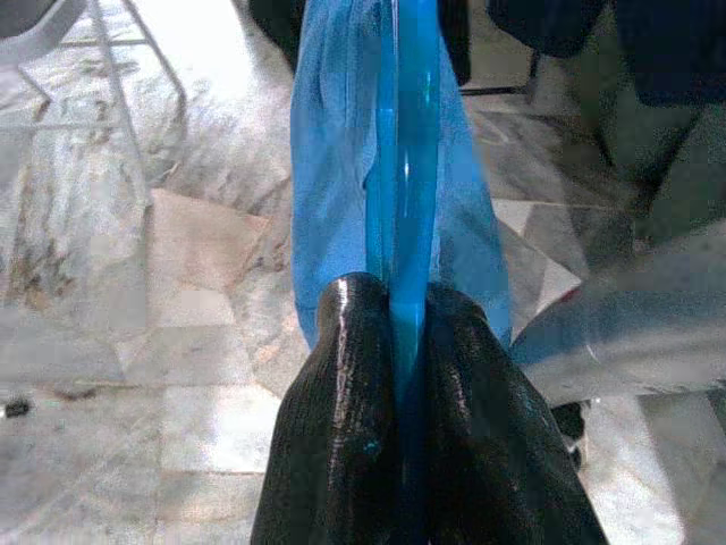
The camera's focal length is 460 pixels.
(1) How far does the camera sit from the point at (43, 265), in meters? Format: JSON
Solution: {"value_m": 1.001}
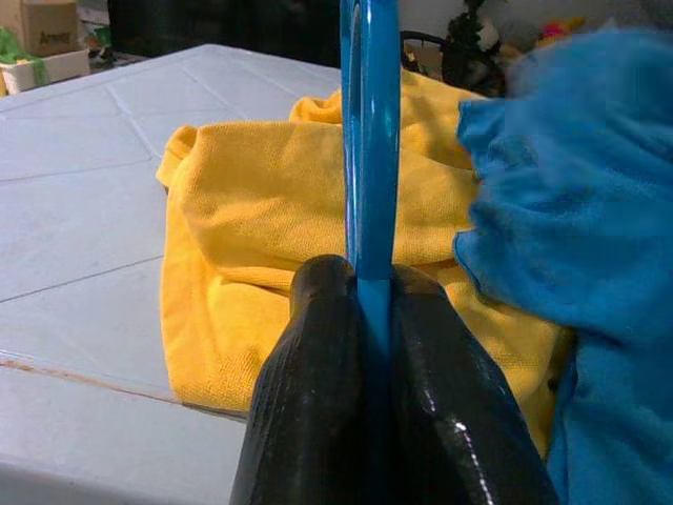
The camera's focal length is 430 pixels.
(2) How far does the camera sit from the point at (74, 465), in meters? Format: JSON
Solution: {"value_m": 0.126}
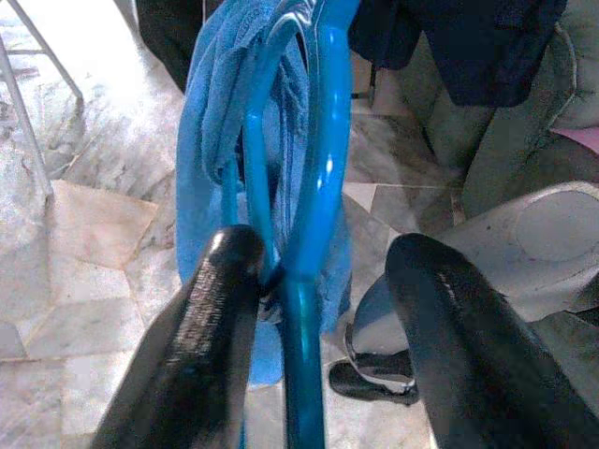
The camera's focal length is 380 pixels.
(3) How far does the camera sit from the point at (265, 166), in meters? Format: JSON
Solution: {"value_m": 0.152}
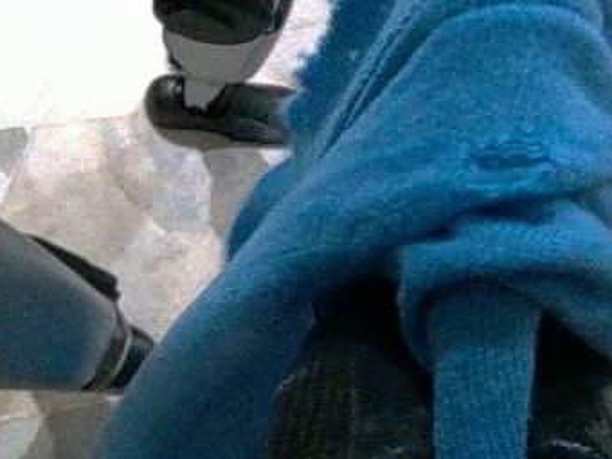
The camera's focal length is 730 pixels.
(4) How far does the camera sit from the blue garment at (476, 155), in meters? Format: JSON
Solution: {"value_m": 0.062}
